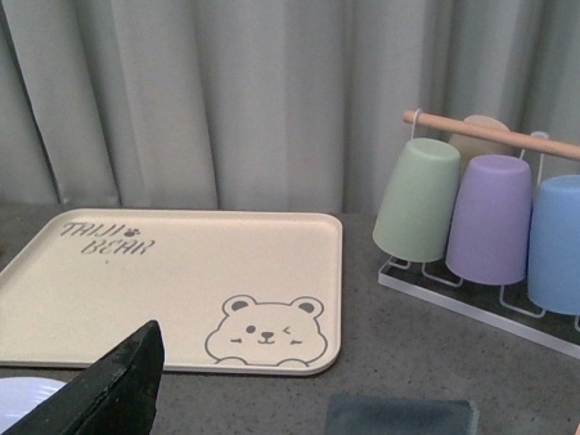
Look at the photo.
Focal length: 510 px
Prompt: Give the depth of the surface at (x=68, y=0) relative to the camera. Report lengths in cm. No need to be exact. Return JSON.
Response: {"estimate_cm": 60}

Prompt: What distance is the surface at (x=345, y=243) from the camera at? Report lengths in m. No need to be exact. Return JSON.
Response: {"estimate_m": 0.64}

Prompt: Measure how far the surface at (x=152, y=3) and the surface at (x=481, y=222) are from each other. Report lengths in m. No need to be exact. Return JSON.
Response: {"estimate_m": 0.42}

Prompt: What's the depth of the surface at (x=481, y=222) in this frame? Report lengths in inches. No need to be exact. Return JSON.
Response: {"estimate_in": 18}

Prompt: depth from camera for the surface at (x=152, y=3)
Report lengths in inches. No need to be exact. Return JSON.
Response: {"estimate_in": 23}

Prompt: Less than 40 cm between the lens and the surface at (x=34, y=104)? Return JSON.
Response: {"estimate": false}

